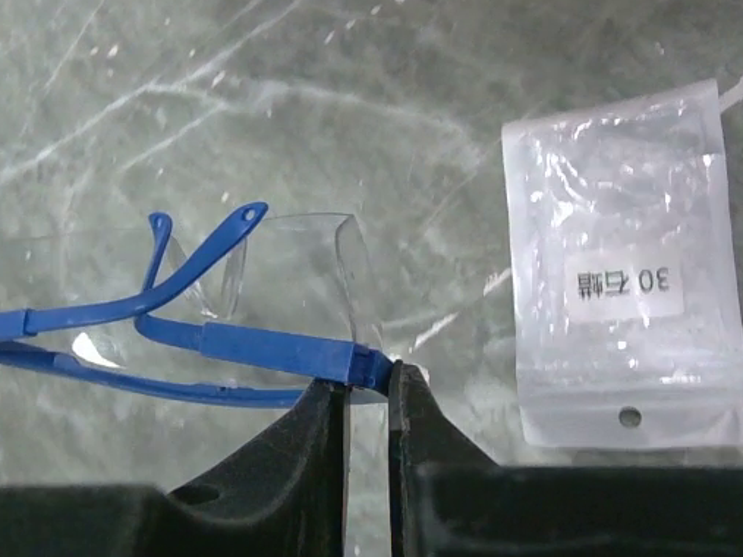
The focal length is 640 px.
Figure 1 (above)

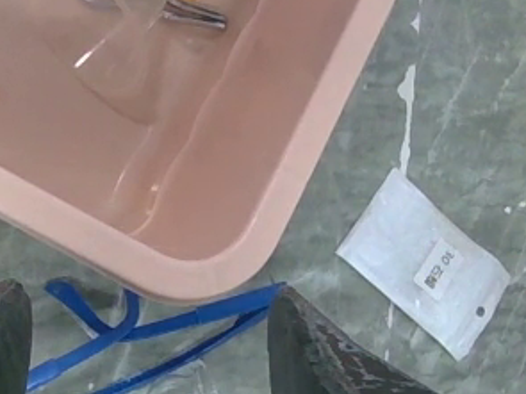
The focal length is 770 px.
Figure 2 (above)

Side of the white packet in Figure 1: right.
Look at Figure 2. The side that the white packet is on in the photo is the right.
